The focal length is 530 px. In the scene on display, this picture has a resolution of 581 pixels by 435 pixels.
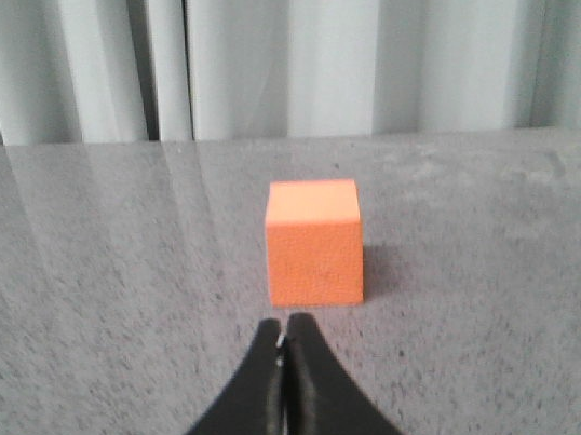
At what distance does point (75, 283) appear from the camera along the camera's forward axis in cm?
38.3

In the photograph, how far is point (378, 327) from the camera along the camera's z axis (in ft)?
1.055

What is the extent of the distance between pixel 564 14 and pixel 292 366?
66.8cm

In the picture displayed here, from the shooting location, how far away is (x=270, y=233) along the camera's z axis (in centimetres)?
32.1

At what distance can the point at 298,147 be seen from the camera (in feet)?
2.097

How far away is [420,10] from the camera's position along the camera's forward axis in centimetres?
61.7

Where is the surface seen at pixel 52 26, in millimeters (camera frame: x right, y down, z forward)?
(-297, -238, 662)

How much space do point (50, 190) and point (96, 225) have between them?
0.389ft

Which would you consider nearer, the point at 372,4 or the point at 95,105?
the point at 372,4

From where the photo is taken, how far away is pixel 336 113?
0.668m

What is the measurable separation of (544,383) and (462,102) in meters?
0.453

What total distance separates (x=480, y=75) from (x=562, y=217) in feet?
0.859

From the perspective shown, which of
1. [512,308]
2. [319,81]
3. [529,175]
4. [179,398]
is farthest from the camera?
[319,81]

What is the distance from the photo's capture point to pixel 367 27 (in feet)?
2.000

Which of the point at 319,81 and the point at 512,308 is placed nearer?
the point at 512,308

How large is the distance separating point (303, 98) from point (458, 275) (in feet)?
1.216

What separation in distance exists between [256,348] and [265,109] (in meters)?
0.614

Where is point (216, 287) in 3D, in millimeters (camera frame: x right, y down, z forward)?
(-51, 49, 369)

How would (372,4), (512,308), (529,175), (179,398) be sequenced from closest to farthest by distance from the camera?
(179,398) → (512,308) → (529,175) → (372,4)

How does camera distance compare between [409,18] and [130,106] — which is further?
[130,106]

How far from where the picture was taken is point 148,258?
0.411 m

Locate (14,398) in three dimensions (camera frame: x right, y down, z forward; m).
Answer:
(-0.145, 0.095, 0.282)

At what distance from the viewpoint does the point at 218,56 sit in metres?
0.644
